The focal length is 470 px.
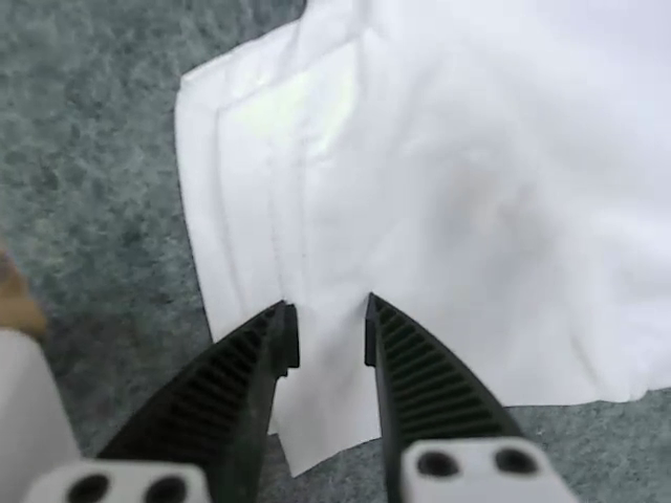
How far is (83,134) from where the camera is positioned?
9.7 centimetres

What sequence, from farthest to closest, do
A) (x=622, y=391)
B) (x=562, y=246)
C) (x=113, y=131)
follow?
(x=622, y=391) → (x=562, y=246) → (x=113, y=131)

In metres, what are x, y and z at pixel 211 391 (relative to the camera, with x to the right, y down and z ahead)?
(-0.024, 0.029, 0.095)

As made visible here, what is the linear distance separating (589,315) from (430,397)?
7.9 cm

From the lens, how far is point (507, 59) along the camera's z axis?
10.8 cm

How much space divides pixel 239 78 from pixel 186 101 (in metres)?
0.012

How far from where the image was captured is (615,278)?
0.140 metres

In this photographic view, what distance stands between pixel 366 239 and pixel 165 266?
0.049 metres

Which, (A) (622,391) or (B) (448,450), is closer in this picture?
(B) (448,450)

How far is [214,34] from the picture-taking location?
94mm

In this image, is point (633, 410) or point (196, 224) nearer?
point (196, 224)

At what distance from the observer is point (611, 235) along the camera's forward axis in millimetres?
133

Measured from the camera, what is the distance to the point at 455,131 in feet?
0.370

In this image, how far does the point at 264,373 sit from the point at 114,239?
0.147ft

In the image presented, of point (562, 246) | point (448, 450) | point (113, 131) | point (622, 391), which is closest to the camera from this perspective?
point (448, 450)

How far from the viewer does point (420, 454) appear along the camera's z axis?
77mm

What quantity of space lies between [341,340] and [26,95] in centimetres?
9.2

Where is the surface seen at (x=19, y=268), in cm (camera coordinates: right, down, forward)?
(-6.8, 0.5, 10.4)

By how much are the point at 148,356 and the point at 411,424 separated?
7.0cm

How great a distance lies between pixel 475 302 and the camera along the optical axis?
0.136 m

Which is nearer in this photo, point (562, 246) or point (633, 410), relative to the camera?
point (562, 246)

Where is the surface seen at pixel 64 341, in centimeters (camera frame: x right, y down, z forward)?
(-6.3, 2.3, 11.3)

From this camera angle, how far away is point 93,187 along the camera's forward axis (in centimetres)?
10.1
